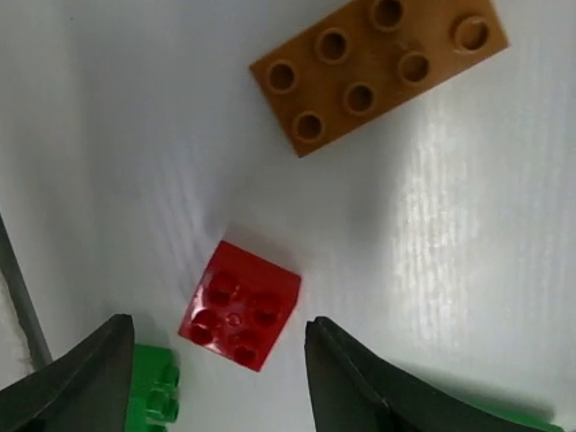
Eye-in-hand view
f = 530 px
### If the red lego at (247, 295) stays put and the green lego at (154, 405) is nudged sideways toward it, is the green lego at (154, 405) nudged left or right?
right

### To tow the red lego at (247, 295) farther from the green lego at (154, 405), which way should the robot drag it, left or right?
right

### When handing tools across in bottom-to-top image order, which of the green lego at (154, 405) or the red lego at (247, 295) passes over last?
the red lego

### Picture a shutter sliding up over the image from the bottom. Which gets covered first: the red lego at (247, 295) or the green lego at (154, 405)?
the green lego

